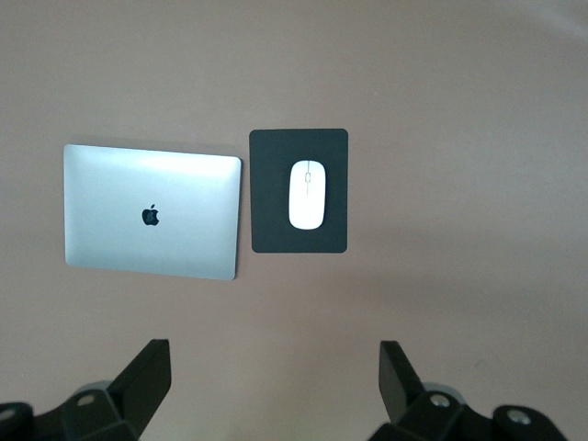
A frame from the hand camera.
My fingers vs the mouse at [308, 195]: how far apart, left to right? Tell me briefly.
Should be 2.8 cm right.
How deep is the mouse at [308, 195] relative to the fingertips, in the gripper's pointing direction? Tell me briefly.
43.2 cm ahead.
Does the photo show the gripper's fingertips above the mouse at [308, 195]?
No.
